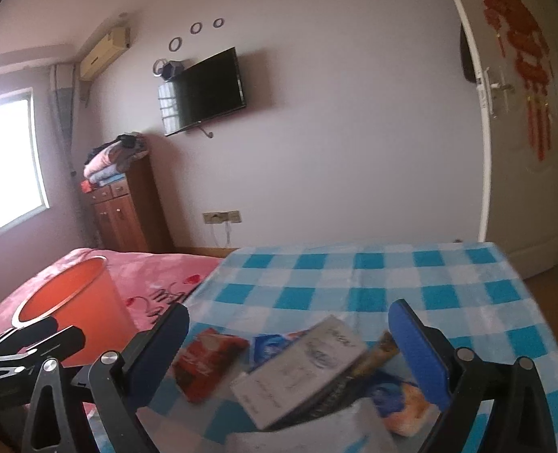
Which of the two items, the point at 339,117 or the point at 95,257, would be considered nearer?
the point at 95,257

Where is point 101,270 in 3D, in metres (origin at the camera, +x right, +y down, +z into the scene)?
(-0.261, 0.061, 0.293)

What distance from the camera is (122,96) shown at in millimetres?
1779

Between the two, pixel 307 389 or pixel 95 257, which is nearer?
pixel 307 389

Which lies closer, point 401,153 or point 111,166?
point 401,153

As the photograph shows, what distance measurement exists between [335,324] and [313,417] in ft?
0.324

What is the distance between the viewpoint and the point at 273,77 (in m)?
1.299

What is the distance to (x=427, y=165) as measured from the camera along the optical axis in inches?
46.05

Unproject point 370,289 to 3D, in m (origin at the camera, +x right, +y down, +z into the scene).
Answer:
(0.143, 0.098, 0.361)

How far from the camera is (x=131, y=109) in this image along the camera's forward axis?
5.887 ft

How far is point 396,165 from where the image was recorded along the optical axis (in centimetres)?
124.6

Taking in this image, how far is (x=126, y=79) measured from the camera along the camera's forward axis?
169.2cm

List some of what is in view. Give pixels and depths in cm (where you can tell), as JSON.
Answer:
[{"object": "pink bedspread", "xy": [159, 281], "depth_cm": 72.5}, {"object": "orange-blue wrapper", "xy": [401, 407], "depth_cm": 16.0}, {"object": "silver-white box", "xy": [300, 370], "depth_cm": 20.2}, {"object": "white tissue pack", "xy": [313, 451]}]

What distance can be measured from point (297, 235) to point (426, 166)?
934mm

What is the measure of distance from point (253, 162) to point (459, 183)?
1.274 m

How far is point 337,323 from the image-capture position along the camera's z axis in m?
0.236

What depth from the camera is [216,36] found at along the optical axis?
1300 millimetres

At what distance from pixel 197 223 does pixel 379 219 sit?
1387mm
